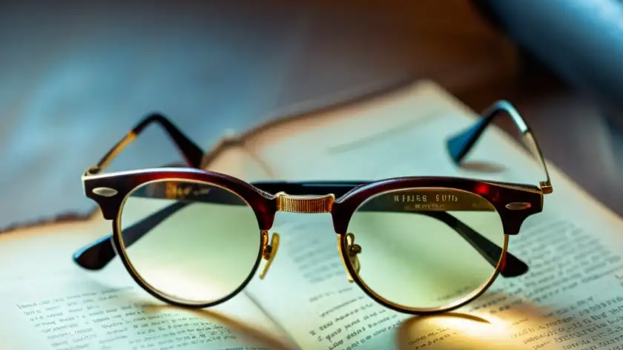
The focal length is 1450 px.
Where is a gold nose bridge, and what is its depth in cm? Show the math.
Pixel: (305, 203)
Opposite edges: (277, 202), (332, 204)
Apparent span = √((332 - 277)² + (204 - 202)²) = 55 px
Actual span ≈ 1.7 cm
Distance from the camera = focal length × actual span / apparent span = 1450 × 1.7 / 55 = 44.8 cm
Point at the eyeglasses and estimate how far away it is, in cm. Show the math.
Pixel: (370, 226)
Opposite edges: (81, 249), (537, 210)
Apparent span = √((537 - 81)² + (249 - 210)²) = 458 px
Actual span ≈ 14.2 cm
Distance from the camera = focal length × actual span / apparent span = 1450 × 14.2 / 458 = 45.0 cm
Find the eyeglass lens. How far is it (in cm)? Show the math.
Pixel: (422, 245)
Opposite edges: (346, 249), (503, 242)
Apparent span = √((503 - 346)² + (249 - 242)²) = 157 px
Actual span ≈ 4.9 cm
Distance from the camera = focal length × actual span / apparent span = 1450 × 4.9 / 157 = 45.3 cm
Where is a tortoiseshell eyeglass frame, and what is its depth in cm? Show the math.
Pixel: (309, 203)
Opposite edges: (93, 199), (541, 203)
Apparent span = √((541 - 93)² + (203 - 199)²) = 448 px
Actual span ≈ 13.7 cm
Distance from the camera = focal length × actual span / apparent span = 1450 × 13.7 / 448 = 44.3 cm
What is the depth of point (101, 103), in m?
0.565
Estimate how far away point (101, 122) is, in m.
0.554
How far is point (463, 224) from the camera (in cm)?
46.1
